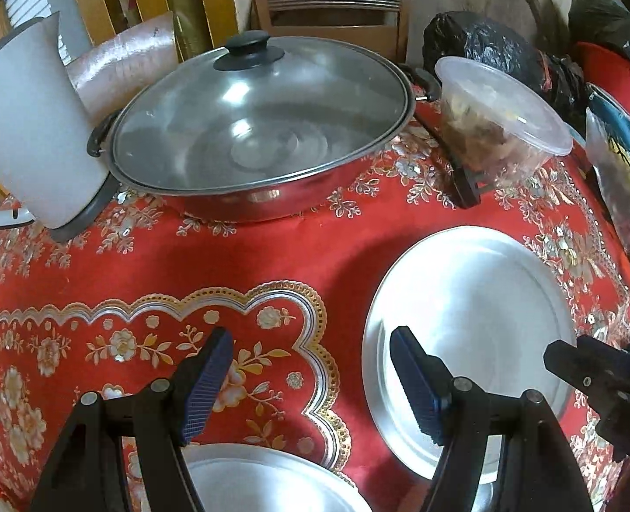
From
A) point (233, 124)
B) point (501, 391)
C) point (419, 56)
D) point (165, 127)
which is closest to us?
point (501, 391)

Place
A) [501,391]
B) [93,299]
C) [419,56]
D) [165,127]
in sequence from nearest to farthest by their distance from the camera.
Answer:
1. [501,391]
2. [93,299]
3. [165,127]
4. [419,56]

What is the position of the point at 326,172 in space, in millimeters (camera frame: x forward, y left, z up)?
(141, -6, 45)

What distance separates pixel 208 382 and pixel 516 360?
0.655ft

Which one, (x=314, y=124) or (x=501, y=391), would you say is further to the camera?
(x=314, y=124)

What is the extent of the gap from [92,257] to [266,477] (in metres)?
0.255

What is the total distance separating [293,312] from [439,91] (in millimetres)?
233

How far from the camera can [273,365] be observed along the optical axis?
16.8cm

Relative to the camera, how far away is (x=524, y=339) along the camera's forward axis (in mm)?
146

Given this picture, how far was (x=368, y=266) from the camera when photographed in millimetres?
200

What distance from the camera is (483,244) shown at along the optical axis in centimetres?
15.0

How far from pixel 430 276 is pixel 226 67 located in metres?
0.212

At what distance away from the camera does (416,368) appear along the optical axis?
0.276ft

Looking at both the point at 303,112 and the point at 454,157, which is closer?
the point at 454,157

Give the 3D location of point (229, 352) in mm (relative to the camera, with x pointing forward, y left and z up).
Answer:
(108, 37, -42)

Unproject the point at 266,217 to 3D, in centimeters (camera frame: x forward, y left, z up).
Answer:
(19.0, 3.5, 2.8)

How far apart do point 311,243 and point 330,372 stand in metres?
0.098

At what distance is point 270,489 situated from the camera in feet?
0.328

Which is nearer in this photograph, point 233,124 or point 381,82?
point 381,82

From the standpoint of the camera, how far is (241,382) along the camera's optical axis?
6.36 inches

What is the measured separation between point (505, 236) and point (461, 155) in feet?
0.432

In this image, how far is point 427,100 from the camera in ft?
0.645

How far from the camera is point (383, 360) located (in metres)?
0.119
